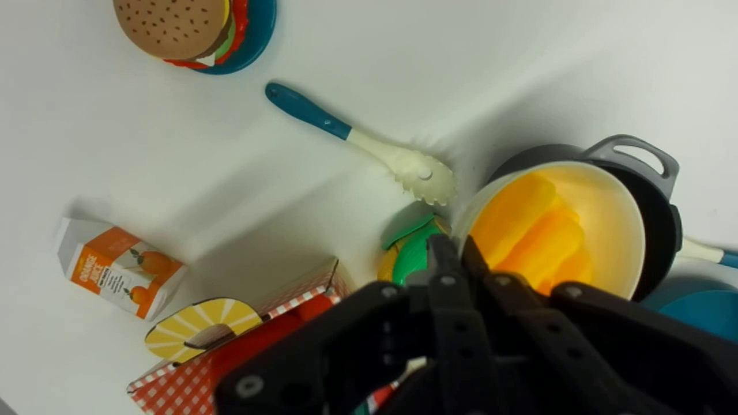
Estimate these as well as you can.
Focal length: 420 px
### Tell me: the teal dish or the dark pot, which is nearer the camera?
The dark pot.

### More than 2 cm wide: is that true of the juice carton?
Yes.

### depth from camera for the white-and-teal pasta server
34.0 cm.

